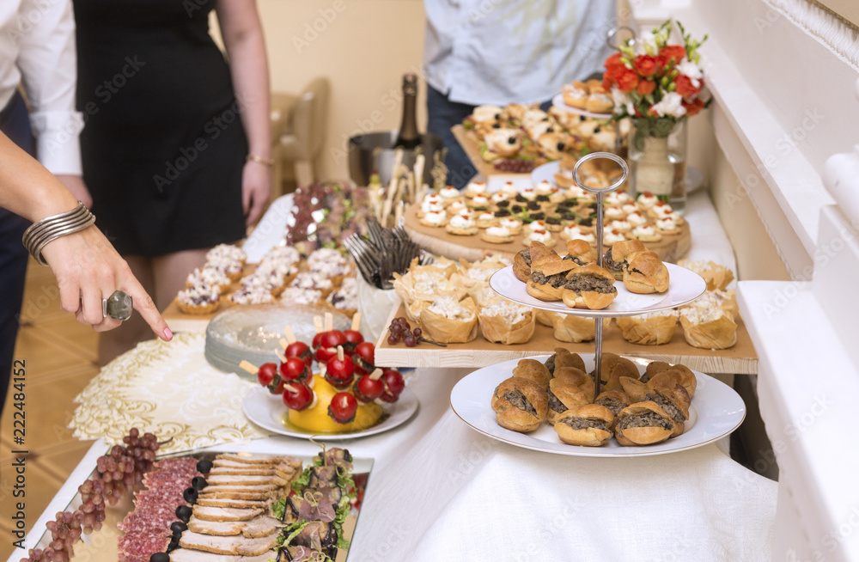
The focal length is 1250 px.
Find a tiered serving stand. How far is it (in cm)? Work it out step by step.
Position in the image: (682, 291)
Endpoints: (453, 389), (728, 387)
Apparent size = √((728 - 453)² + (389 - 387)²) = 275 px
Physical size ≈ 24.0 cm
Depth = focal length × physical size / apparent size = 1250 × 24.0 / 275 = 109.1 cm
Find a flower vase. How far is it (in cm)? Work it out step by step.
Position in the image: (659, 160)
Endpoints: (652, 119), (678, 213)
Apparent size = √((678 - 652)² + (213 - 119)²) = 98 px
Physical size ≈ 13.8 cm
Depth = focal length × physical size / apparent size = 1250 × 13.8 / 98 = 176.0 cm
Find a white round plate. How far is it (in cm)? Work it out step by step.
Position in the image: (697, 433)
Endpoints: (450, 405), (741, 420)
Apparent size = √((741 - 450)² + (420 - 405)²) = 291 px
Physical size ≈ 25.6 cm
Depth = focal length × physical size / apparent size = 1250 × 25.6 / 291 = 110.0 cm
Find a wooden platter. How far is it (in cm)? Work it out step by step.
Position in the image: (548, 345)
Endpoints: (375, 350), (757, 355)
Apparent size = √((757 - 375)² + (355 - 350)²) = 382 px
Physical size ≈ 38.7 cm
Depth = focal length × physical size / apparent size = 1250 × 38.7 / 382 = 126.6 cm
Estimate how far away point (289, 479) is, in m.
1.311
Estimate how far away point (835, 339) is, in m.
0.868
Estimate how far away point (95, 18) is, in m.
1.686
